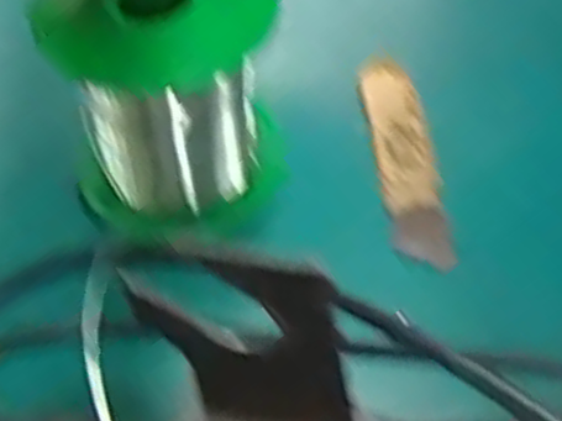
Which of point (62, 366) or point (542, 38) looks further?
point (542, 38)

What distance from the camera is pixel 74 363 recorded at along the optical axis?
193mm

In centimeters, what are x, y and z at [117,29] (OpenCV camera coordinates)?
(-4.4, -4.9, 24.5)

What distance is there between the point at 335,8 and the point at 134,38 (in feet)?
0.656

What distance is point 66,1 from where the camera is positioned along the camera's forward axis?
25.1 cm

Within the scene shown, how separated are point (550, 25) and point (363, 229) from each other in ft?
0.392

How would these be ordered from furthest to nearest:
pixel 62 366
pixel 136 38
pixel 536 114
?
pixel 536 114, pixel 136 38, pixel 62 366

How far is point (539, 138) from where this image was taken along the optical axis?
1.305 ft

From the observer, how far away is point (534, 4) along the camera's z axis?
0.408 metres

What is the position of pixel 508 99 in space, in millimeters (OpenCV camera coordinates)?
(100, -49, 409)

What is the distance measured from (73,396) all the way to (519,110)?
0.272m

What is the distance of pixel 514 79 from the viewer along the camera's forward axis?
409mm

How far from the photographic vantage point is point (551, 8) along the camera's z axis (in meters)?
0.405

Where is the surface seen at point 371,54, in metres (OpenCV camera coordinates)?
(0.041, -0.072, 0.424)

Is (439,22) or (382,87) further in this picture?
(439,22)

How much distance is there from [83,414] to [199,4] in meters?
0.116

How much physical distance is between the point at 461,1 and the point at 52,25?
227 millimetres

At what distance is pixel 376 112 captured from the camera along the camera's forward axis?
0.311m

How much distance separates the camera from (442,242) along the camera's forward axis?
27.8 centimetres

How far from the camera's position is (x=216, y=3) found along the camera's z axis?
24.9 centimetres

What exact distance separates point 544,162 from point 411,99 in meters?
0.107

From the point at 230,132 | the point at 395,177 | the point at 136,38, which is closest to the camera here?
the point at 136,38

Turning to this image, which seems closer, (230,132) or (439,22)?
(230,132)
